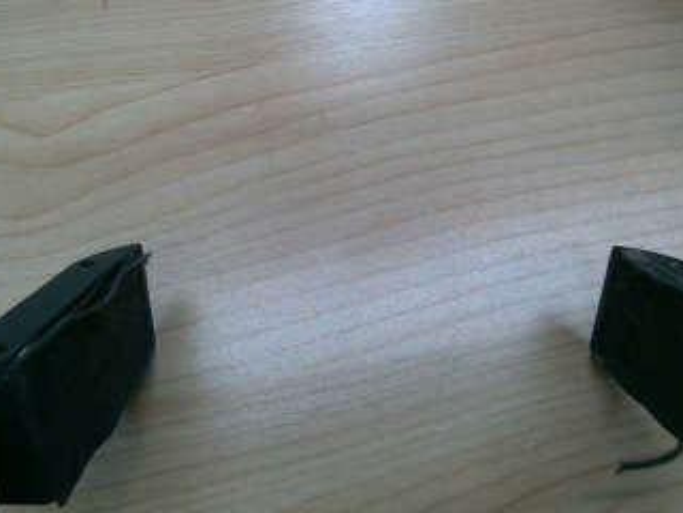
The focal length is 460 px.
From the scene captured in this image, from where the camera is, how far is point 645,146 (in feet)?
0.41

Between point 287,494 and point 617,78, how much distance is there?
139 mm

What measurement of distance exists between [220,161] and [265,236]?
25 millimetres

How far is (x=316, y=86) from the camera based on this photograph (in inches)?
5.16

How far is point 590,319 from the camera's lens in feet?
0.34

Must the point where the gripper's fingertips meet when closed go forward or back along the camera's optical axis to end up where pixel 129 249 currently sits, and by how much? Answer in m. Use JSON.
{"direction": "back", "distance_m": 0.030}

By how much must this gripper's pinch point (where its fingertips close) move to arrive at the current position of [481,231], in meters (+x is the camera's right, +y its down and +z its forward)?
(0.028, -0.008, 0.001)

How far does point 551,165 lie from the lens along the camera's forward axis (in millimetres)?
121

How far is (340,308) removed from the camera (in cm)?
10.5

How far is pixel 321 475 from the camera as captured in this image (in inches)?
3.59

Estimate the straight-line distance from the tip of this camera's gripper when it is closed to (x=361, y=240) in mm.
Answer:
6

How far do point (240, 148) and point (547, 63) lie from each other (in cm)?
9.2

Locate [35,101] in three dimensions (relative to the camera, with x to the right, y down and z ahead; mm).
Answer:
(-88, -44, 128)

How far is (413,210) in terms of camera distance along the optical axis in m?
0.12

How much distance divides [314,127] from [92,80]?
6.8 centimetres

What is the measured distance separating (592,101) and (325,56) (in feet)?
0.25

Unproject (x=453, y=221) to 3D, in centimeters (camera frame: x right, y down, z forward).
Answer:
(2.7, -0.9, 11.4)

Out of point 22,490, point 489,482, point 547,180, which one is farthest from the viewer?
point 547,180

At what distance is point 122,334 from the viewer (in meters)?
0.08

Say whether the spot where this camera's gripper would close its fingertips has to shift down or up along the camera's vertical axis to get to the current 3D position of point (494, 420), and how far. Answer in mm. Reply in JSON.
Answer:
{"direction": "down", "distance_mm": 31}

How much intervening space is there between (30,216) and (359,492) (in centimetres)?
10.2

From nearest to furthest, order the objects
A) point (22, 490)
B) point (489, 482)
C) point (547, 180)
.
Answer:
1. point (22, 490)
2. point (489, 482)
3. point (547, 180)

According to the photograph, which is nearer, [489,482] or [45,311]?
[45,311]

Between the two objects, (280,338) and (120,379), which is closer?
(120,379)

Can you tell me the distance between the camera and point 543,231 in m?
0.11

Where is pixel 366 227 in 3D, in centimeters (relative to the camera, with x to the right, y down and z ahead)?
(0.6, -0.7, 11.3)

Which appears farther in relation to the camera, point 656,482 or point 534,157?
point 534,157
